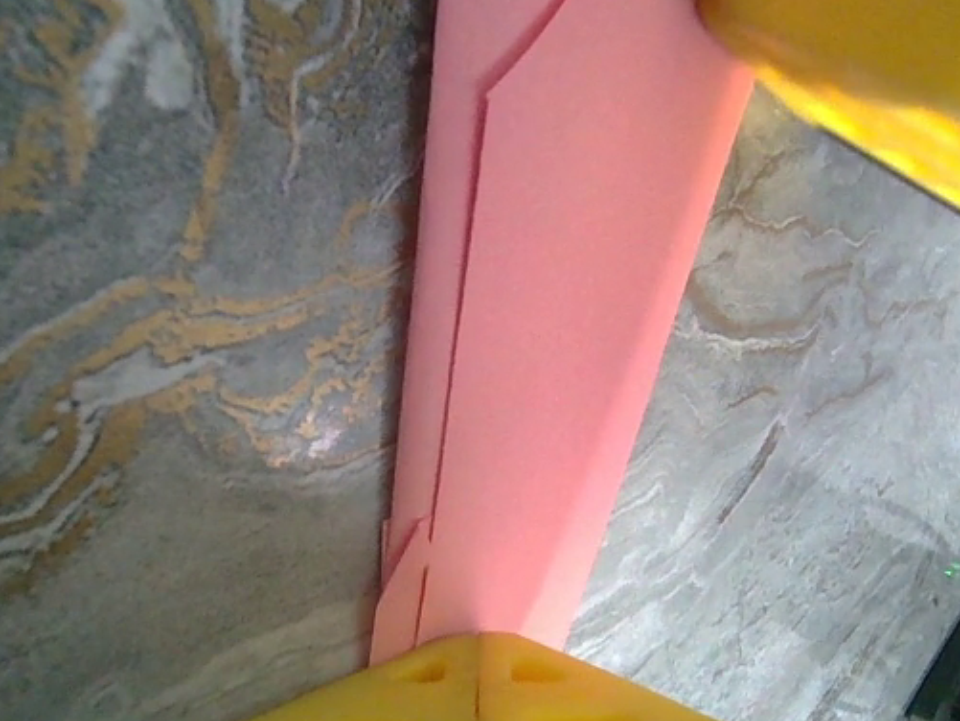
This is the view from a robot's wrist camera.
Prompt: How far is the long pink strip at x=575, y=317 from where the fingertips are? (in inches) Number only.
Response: 1.8

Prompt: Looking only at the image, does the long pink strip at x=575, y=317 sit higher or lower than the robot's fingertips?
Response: higher

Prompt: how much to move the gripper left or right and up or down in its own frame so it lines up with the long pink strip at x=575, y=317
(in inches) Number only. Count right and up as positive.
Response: (0.5, 1.6)

